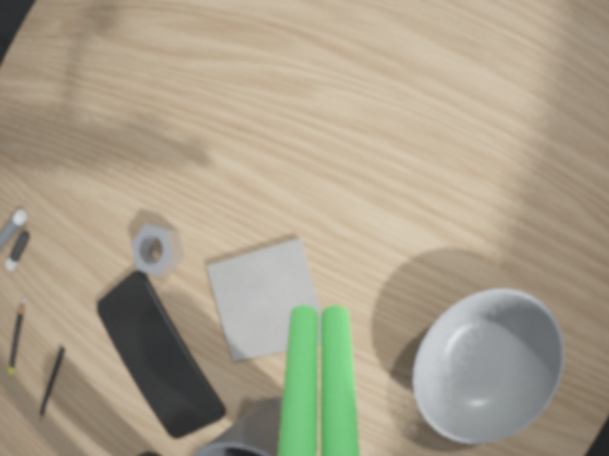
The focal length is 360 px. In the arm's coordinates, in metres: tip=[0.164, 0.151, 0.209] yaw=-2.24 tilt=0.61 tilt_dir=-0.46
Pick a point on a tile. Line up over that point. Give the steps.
Tile: pixel (263, 298)
Going straight down, the gripper lands at: (344, 287)
Offset right in the picture ≈ -0.061 m
Offset up in the picture ≈ -0.010 m
Picture right, in the arm's axes = (cos(yaw), sin(yaw)) = (cos(-2.24), sin(-2.24)) = (-0.620, -0.784)
Picture up, in the arm's axes = (-sin(yaw), cos(yaw)) = (0.784, -0.620)
Move = offset right · picture right + offset up · picture up = -0.061 · (-0.620, -0.784) + (-0.010) · (0.784, -0.620) = (0.030, 0.054) m
Target = tip + move = (0.164, 0.151) + (0.030, 0.054) = (0.194, 0.205) m
Distance to move = √(0.030² + 0.054²) = 0.062 m
Lined up already (within 0.02 m)? 0.062 ≥ 0.02, so no
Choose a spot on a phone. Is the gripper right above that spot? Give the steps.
Phone: pixel (158, 358)
Going straight down, the gripper lands at: (344, 287)
Offset right in the picture ≈ -0.161 m
Offset up in the picture ≈ -0.069 m
Picture right, in the arm's axes = (cos(yaw), sin(yaw)) = (cos(-2.24), sin(-2.24)) = (-0.620, -0.784)
Picture up, in the arm's axes = (-sin(yaw), cos(yaw)) = (0.784, -0.620)
Move = offset right · picture right + offset up · picture up = -0.161 · (-0.620, -0.784) + (-0.069) · (0.784, -0.620) = (0.046, 0.169) m
Target = tip + move = (0.164, 0.151) + (0.046, 0.169) = (0.210, 0.320) m
Distance to move = √(0.046² + 0.169²) = 0.175 m
Lined up (within 0.02 m)? 0.175 ≥ 0.02, so no
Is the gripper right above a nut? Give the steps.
Nut: pixel (148, 244)
Going straight down, the gripper lands at: (344, 287)
Offset right in the picture ≈ -0.166 m
Offset up in the picture ≈ 0.032 m
Picture right, in the arm's axes = (cos(yaw), sin(yaw)) = (cos(-2.24), sin(-2.24)) = (-0.620, -0.784)
Picture up, in the arm's axes = (-sin(yaw), cos(yaw)) = (0.784, -0.620)
Move = offset right · picture right + offset up · picture up = -0.166 · (-0.620, -0.784) + 0.032 · (0.784, -0.620) = (0.128, 0.110) m
Target = tip + move = (0.164, 0.151) + (0.128, 0.110) = (0.292, 0.261) m
Distance to move = √(0.128² + 0.110²) = 0.169 m
Lined up (within 0.02 m)? 0.169 ≥ 0.02, so no
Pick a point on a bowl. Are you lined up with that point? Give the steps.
Bowl: pixel (489, 366)
Going straight down, the gripper lands at: (344, 287)
Offset right in the picture ≈ 0.116 m
Offset up in the picture ≈ -0.063 m
Picture right, in the arm's axes = (cos(yaw), sin(yaw)) = (cos(-2.24), sin(-2.24)) = (-0.620, -0.784)
Picture up, in the arm's axes = (-sin(yaw), cos(yaw)) = (0.784, -0.620)
Move = offset right · picture right + offset up · picture up = 0.116 · (-0.620, -0.784) + (-0.063) · (0.784, -0.620) = (-0.121, -0.052) m
Target = tip + move = (0.164, 0.151) + (-0.121, -0.052) = (0.043, 0.099) m
Distance to move = √((-0.121)² + (-0.052)²) = 0.132 m
Lined up (within 0.02 m)? 0.132 ≥ 0.02, so no
